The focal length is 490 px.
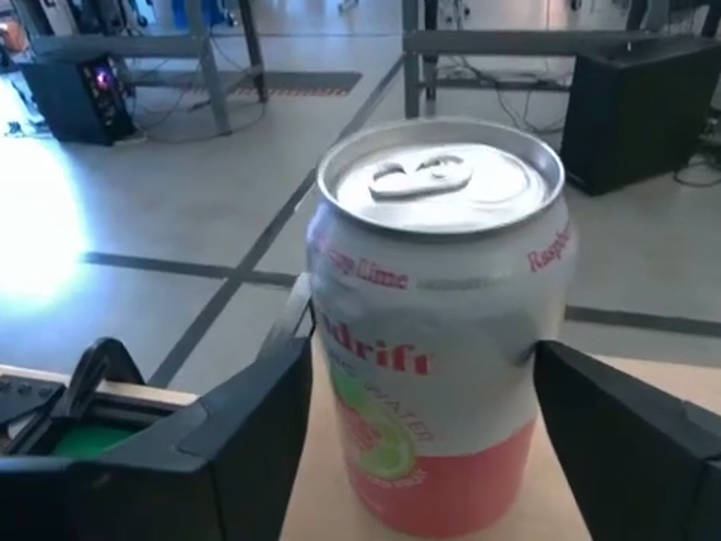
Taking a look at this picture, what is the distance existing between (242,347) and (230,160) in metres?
1.465

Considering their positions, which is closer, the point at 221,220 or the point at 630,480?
the point at 630,480

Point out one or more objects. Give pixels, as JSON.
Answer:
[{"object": "pink sparkling-water can", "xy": [439, 322]}]

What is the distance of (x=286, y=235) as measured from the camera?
2.082 meters

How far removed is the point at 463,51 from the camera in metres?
2.320

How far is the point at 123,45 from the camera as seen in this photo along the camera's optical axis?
10.247 feet

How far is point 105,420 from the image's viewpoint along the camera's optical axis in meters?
0.386

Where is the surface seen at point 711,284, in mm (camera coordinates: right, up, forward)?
(1233, -50, 1646)

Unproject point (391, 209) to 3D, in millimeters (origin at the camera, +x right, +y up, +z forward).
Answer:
(7, 13, 107)

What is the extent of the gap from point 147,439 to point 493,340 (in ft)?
0.232

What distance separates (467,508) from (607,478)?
0.251 feet

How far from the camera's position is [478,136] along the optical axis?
0.420 feet

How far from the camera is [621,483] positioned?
7.3cm

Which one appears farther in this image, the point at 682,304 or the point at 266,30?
the point at 266,30

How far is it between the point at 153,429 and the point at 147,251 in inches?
86.04

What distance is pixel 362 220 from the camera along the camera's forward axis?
4.05 inches

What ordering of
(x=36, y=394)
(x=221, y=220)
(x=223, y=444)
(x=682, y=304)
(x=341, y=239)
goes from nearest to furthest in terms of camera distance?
(x=223, y=444), (x=341, y=239), (x=36, y=394), (x=682, y=304), (x=221, y=220)

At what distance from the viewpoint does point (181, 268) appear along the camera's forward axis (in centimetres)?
196.4
